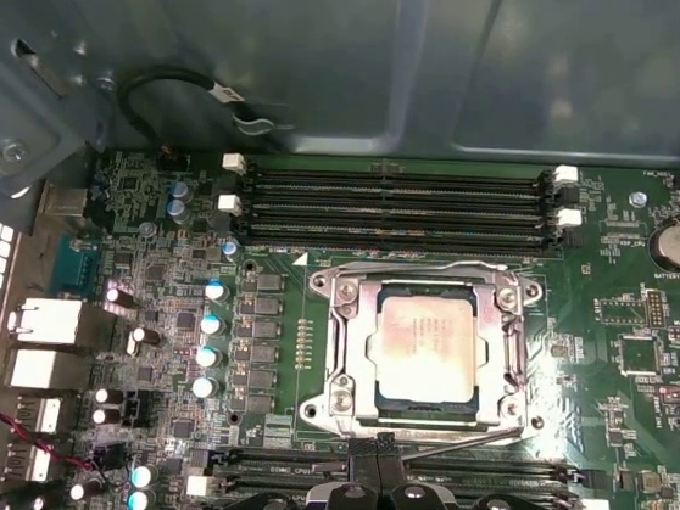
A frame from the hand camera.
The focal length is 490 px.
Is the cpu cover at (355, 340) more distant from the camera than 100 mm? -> yep
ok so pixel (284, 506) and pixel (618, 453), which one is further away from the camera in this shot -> pixel (618, 453)
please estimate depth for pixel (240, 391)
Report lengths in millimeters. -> 202 mm
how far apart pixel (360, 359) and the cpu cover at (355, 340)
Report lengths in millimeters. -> 8 mm
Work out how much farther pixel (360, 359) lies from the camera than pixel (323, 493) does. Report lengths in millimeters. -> 87 mm
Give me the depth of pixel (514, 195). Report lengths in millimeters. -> 224 mm
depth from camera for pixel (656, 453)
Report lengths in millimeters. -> 192 mm
